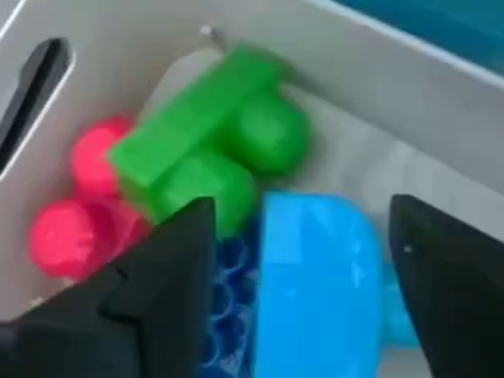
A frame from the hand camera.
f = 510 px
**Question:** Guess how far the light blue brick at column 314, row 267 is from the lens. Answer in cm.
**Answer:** 14.1

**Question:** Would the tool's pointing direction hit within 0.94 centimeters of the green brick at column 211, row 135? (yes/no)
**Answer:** no

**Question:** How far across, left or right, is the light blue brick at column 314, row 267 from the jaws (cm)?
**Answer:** right by 0.7

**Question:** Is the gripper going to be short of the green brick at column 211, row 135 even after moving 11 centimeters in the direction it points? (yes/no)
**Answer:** no

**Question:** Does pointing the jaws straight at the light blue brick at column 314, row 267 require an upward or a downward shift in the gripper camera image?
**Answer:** down

